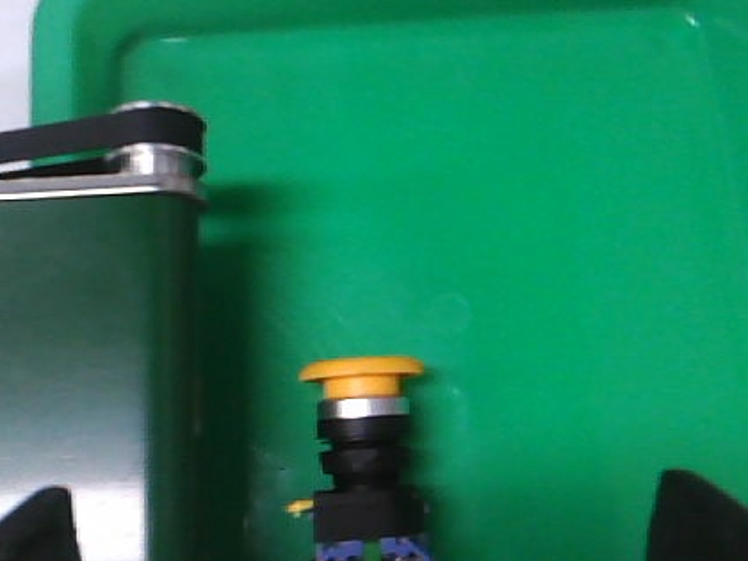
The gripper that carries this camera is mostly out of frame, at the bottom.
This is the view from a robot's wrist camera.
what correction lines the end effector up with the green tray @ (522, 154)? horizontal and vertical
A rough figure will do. 54 millimetres right / 12 millimetres up
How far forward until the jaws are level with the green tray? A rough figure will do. around 218 millimetres
